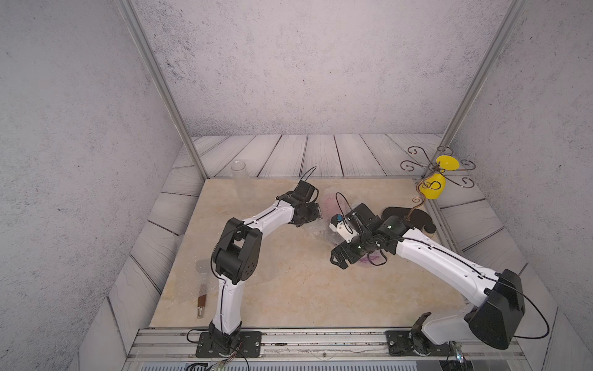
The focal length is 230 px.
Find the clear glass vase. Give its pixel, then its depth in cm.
(241, 176), 102.4 cm
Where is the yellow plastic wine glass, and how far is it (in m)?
(432, 188), 0.747 m
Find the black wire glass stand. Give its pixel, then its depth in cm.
(433, 174), 84.2 cm
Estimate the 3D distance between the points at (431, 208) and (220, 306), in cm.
101.4
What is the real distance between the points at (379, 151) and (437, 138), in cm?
26.2
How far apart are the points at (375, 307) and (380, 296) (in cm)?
4.4
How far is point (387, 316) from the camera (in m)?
0.81
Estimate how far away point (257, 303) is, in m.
0.84
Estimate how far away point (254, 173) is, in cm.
126.1
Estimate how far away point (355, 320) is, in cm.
79.8
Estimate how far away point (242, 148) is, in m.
1.14
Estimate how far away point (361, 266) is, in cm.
90.6
